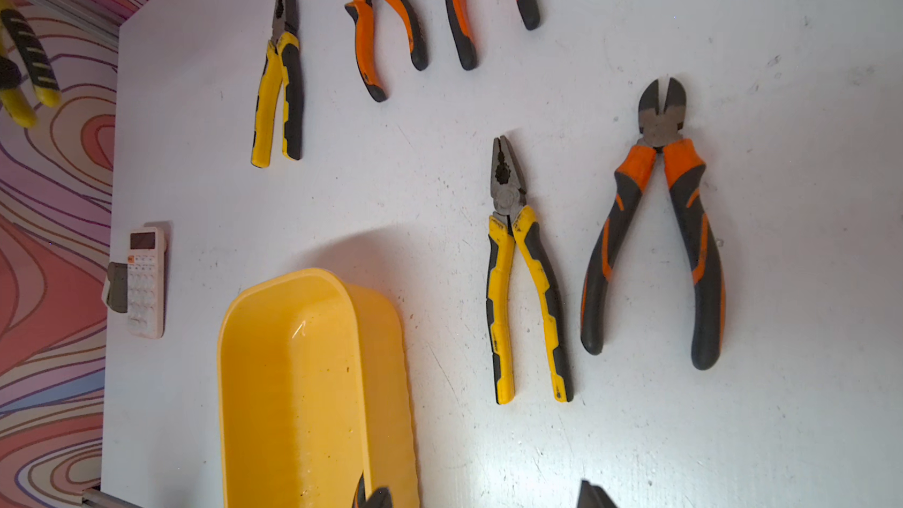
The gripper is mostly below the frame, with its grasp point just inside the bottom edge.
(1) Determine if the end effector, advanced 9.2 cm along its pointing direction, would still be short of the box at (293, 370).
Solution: yes
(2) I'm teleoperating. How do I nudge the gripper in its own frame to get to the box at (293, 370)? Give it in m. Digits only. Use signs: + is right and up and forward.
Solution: -0.201, -0.128, 0.228
